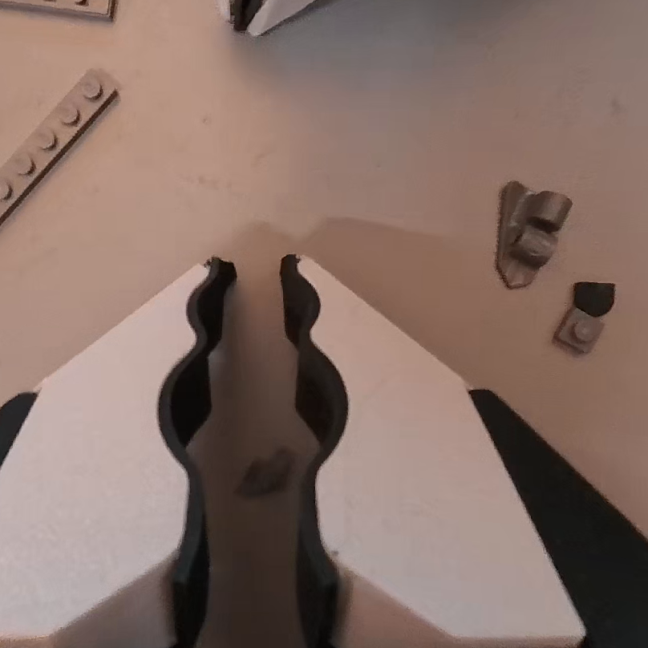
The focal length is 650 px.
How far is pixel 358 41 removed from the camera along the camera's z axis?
6.16 inches

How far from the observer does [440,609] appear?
0.218 ft

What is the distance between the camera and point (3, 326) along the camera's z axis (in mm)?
149

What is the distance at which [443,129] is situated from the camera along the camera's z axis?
0.157 metres

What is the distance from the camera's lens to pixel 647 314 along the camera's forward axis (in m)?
0.160

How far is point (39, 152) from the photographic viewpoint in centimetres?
14.8
